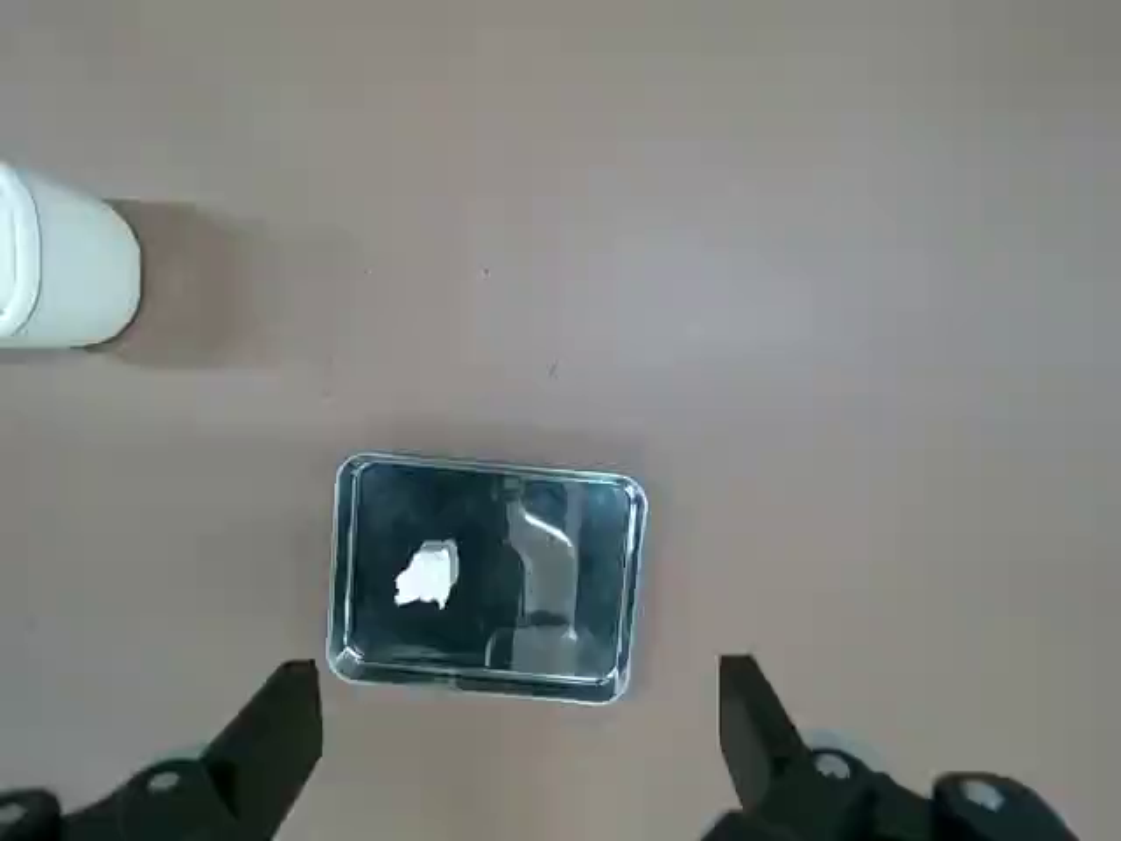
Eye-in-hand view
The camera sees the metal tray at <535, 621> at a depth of 59.1 centimetres.
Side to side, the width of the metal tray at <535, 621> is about 26.6 centimetres.
